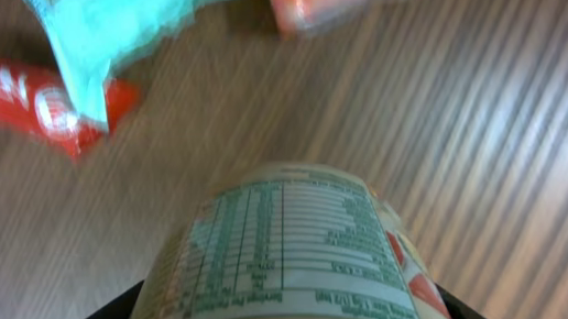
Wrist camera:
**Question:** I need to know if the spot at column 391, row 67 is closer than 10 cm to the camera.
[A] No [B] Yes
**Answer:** A

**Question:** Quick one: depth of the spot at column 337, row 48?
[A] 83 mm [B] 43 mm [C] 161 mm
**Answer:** C

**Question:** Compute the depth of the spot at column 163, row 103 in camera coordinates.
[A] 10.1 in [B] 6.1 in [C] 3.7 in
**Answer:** B

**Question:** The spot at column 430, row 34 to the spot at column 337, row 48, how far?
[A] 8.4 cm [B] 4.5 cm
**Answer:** B

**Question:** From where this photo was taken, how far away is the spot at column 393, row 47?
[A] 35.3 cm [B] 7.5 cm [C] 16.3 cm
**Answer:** C

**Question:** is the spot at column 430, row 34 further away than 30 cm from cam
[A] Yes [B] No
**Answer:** B

